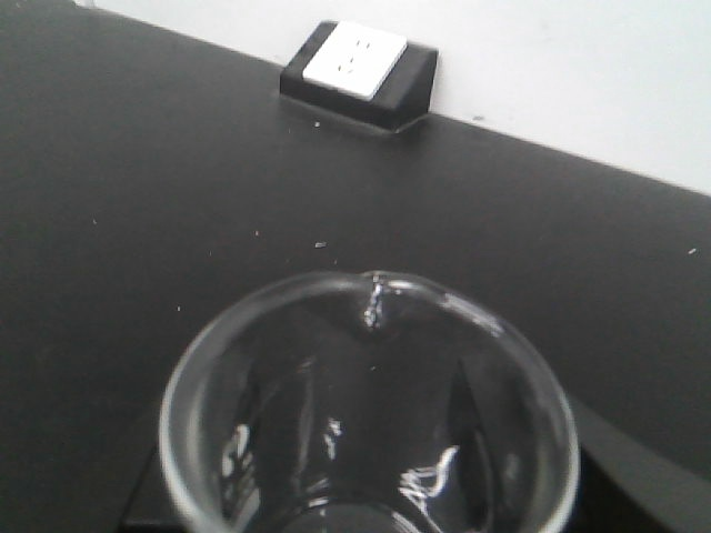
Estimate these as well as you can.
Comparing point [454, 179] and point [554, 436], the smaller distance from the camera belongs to point [554, 436].
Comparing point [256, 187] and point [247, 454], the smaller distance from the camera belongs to point [247, 454].
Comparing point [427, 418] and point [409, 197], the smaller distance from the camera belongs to point [427, 418].
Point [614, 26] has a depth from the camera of 49.4 cm.
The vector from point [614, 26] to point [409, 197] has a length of 23.9 cm.
